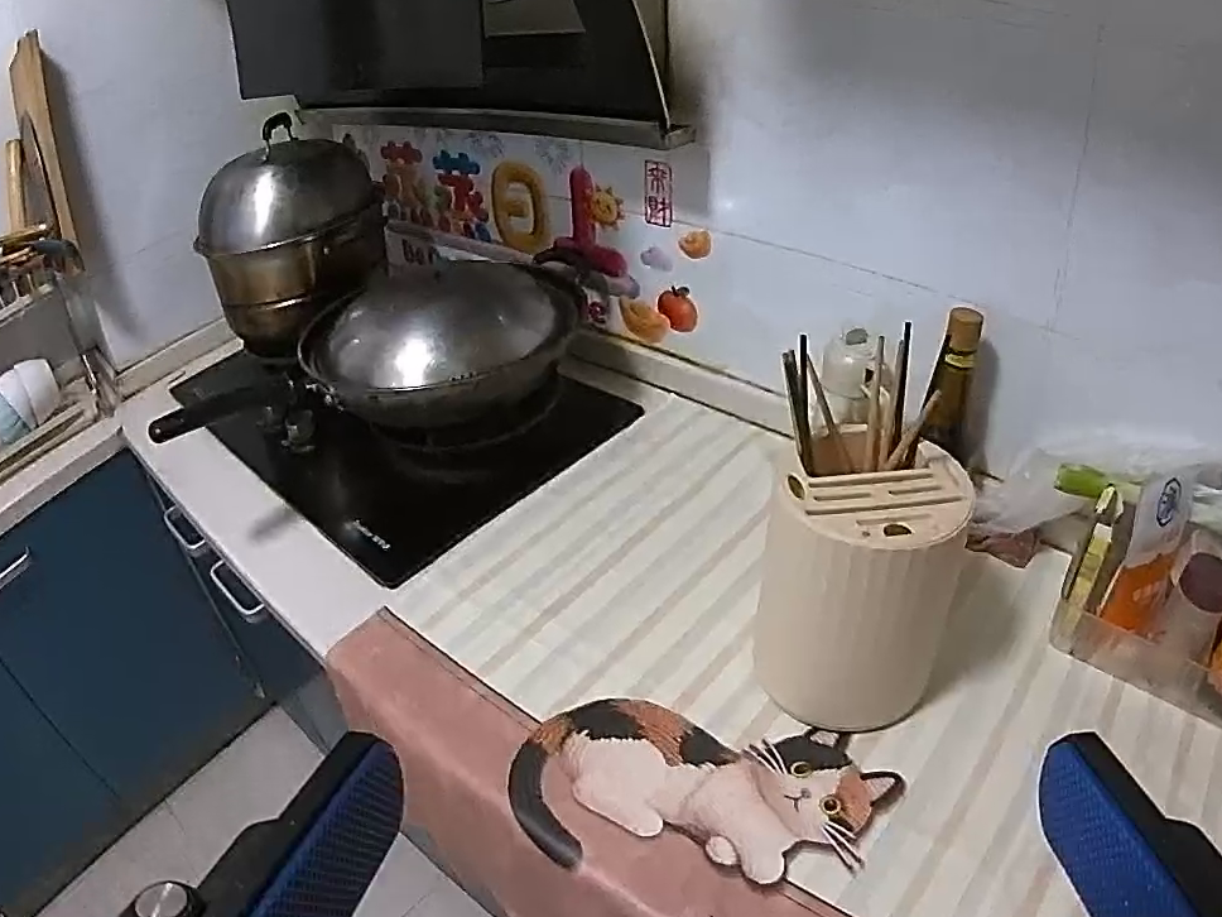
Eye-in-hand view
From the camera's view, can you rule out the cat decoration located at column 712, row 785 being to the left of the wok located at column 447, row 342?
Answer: yes
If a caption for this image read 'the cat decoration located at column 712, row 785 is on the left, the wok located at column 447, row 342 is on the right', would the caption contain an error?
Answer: yes
